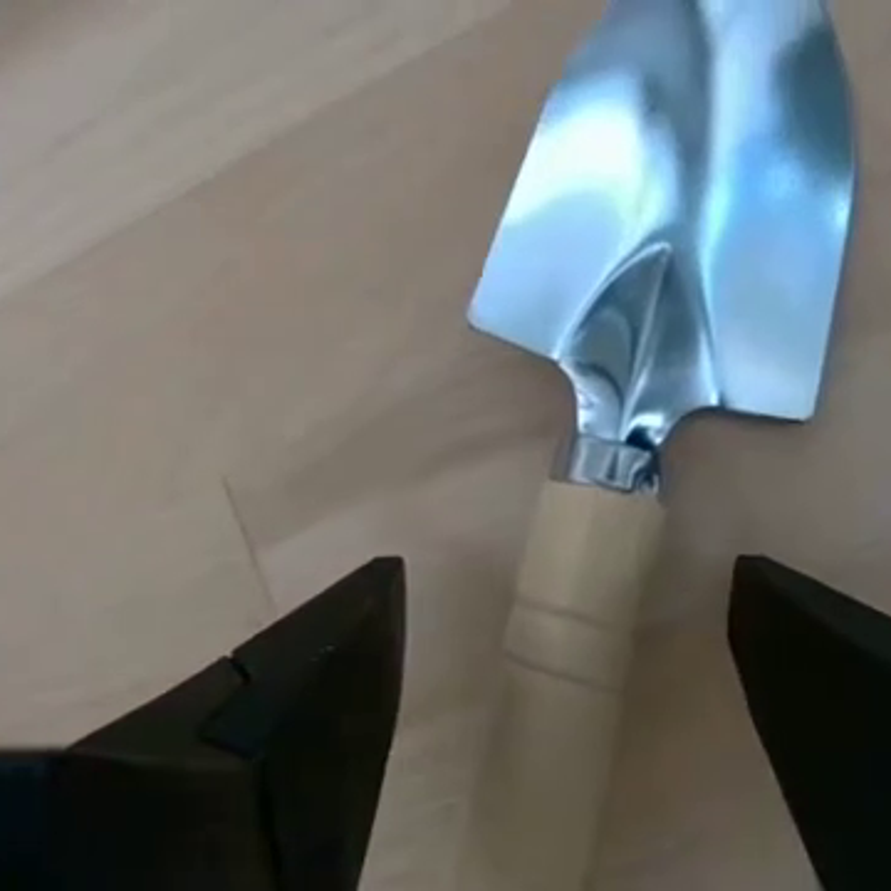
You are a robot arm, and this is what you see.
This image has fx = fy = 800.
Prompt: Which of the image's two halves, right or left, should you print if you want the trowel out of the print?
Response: Left.

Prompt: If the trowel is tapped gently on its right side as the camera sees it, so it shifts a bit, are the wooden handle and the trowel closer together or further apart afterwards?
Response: Closer together.

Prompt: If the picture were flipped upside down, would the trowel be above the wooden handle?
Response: No.

